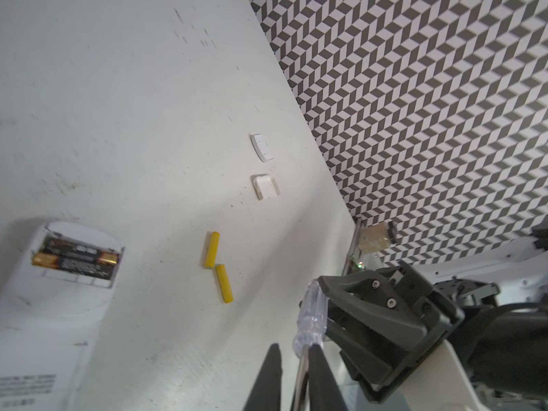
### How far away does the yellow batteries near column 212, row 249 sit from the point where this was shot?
27.7 cm

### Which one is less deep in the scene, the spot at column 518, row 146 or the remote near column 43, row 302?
the remote near column 43, row 302

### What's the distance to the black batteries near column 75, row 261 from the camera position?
18.2 cm

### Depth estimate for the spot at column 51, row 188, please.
19.5 cm

